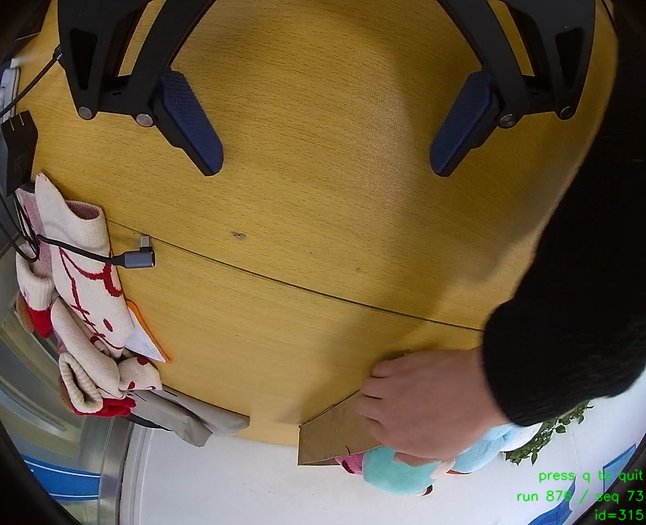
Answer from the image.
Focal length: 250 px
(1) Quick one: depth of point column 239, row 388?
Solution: That's 0.280 m.
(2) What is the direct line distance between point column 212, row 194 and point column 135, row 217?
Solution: About 0.066 m.
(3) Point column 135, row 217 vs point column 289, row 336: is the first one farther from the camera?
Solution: no
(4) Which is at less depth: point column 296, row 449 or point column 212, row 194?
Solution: It looks like point column 212, row 194 is nearer.
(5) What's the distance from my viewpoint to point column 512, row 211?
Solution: Around 0.130 m.
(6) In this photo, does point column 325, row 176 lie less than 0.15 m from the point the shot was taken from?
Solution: yes
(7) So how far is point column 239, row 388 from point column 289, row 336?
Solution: Around 0.164 m.
